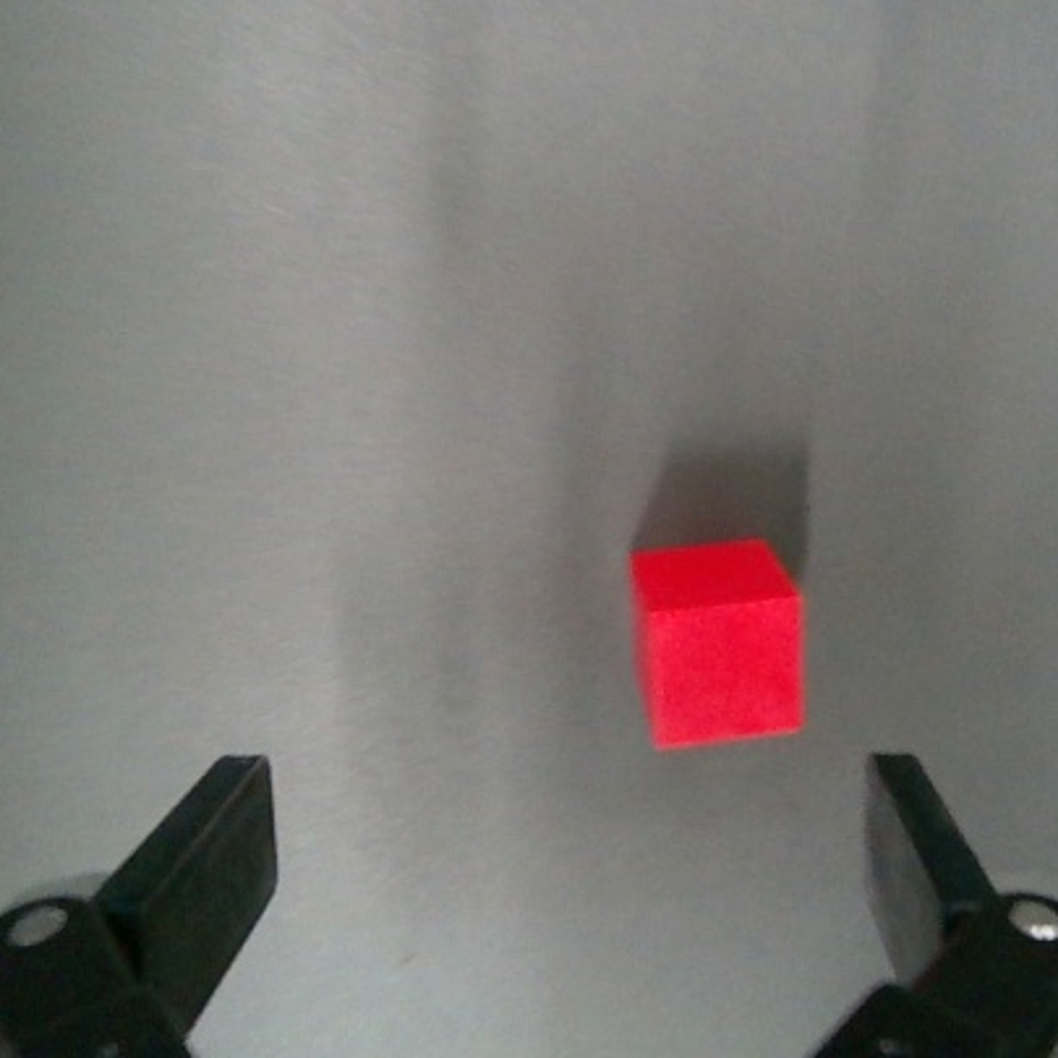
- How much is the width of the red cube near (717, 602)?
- ~3.7 cm.
